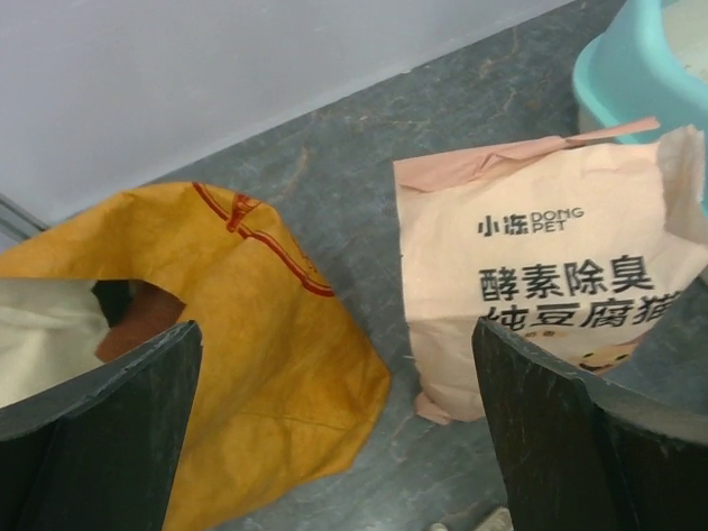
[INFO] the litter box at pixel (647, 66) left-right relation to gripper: right
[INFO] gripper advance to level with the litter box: 324 millimeters
